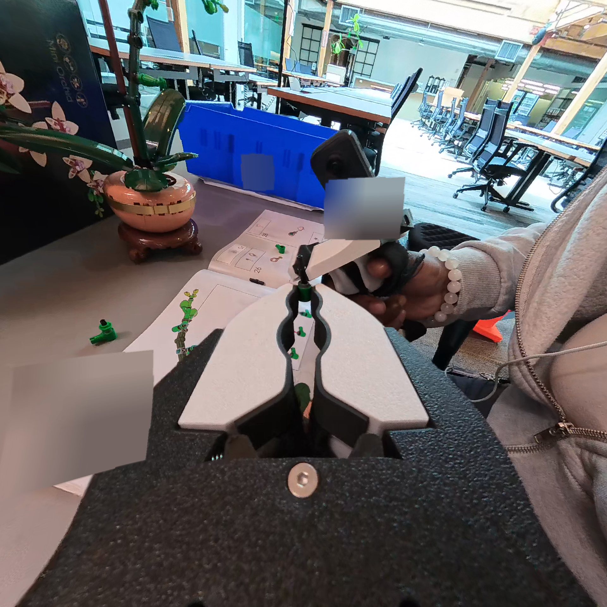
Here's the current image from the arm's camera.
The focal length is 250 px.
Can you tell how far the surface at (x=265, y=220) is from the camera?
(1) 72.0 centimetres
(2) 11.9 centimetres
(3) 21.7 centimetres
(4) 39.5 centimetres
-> 4
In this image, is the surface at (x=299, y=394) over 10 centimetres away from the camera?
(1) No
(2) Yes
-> 2
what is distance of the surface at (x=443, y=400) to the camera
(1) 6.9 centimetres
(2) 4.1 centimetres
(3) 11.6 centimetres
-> 1
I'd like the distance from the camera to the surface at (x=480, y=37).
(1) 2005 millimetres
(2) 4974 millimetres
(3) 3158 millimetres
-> 2
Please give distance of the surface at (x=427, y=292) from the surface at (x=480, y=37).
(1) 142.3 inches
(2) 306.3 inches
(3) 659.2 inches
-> 2
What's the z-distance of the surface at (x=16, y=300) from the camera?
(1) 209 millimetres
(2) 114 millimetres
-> 1
